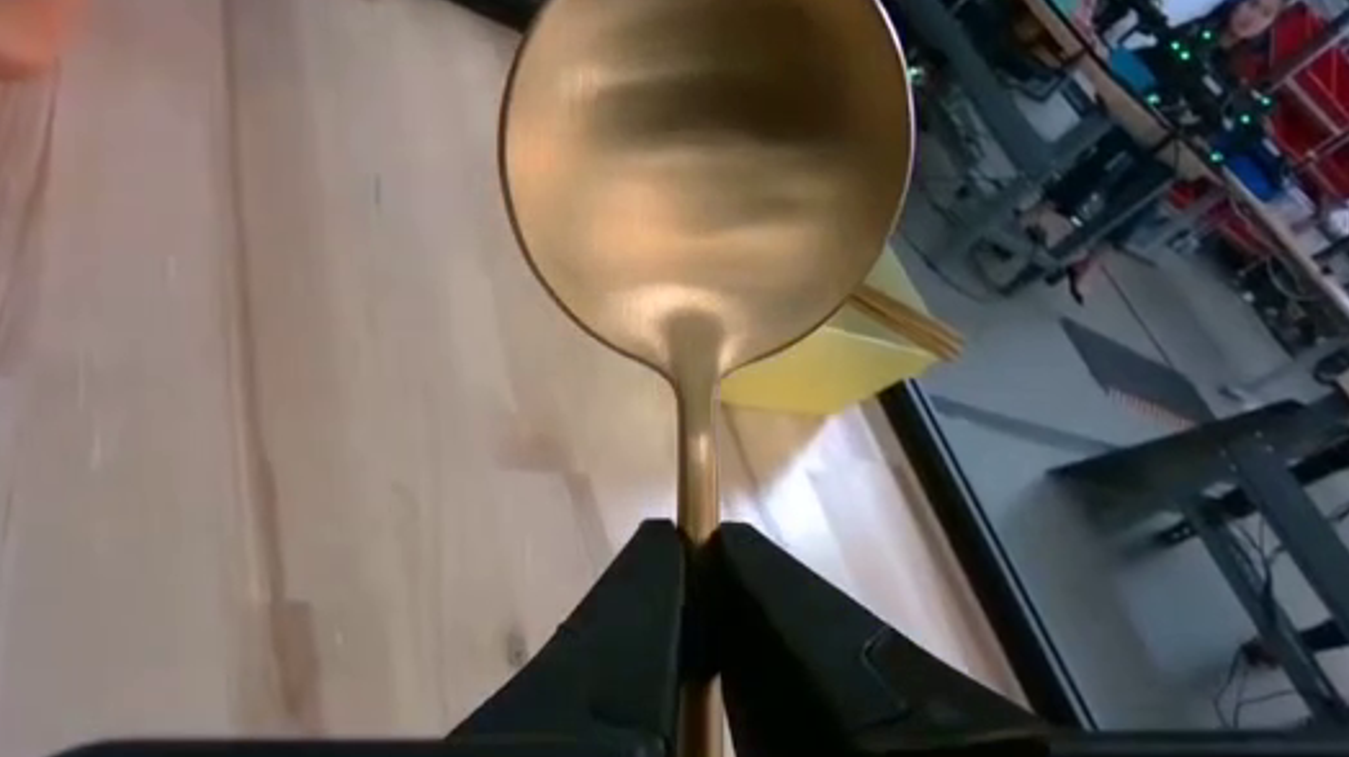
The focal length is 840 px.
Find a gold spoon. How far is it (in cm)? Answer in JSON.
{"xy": [709, 106], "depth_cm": 11.1}
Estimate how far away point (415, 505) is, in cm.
26.5
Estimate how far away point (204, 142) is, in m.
0.297
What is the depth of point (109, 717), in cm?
18.6
